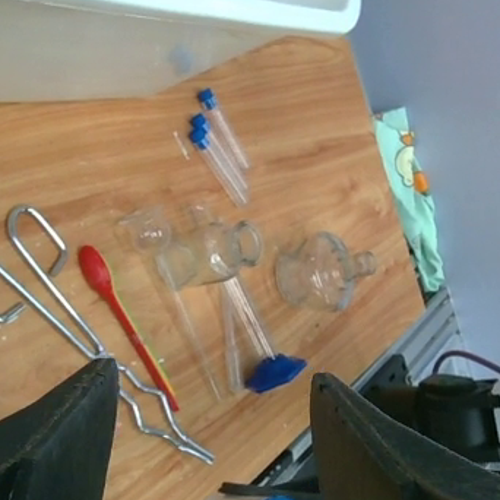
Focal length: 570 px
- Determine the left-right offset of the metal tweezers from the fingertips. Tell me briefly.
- For the metal tweezers: 3.0 centimeters to the left.
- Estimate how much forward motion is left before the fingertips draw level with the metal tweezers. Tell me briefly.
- The metal tweezers are 12.2 centimeters ahead.
